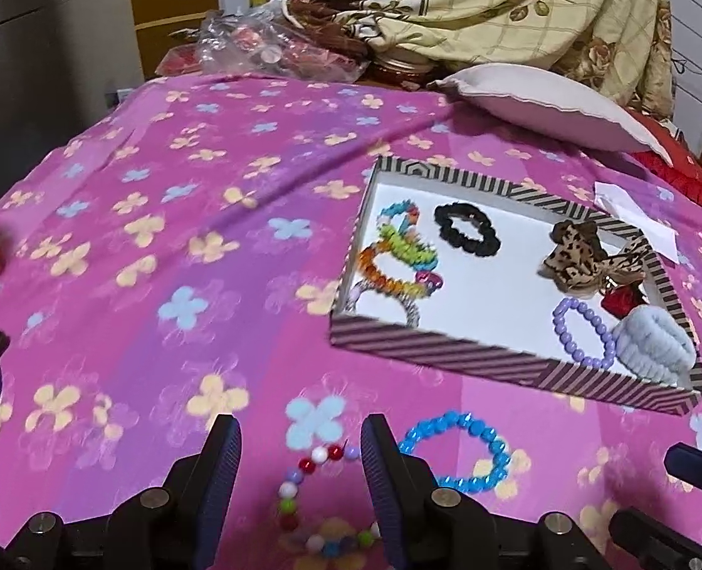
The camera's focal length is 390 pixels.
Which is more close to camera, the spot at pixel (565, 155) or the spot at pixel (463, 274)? The spot at pixel (463, 274)
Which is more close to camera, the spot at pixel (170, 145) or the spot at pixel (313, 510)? The spot at pixel (313, 510)
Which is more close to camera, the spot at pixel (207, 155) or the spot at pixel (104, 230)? The spot at pixel (104, 230)
